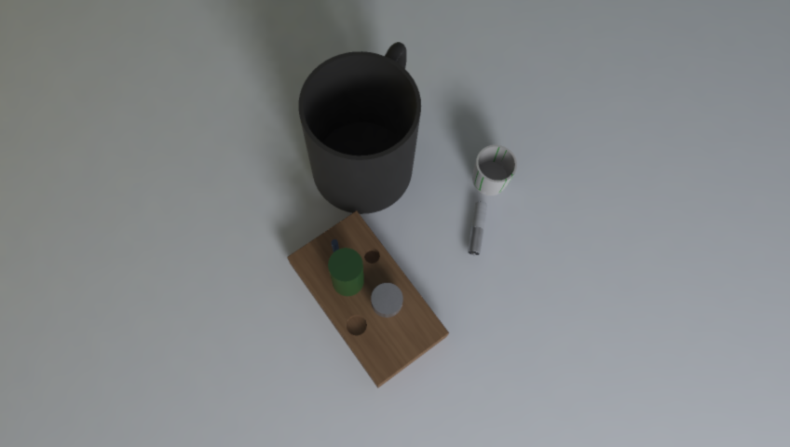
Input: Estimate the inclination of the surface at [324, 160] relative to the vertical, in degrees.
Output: 0°
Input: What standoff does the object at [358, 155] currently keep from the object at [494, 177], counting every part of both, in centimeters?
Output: 5.0cm
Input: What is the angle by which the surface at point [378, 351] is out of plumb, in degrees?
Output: 90°
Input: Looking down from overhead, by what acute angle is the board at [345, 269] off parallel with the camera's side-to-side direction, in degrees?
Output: 54°
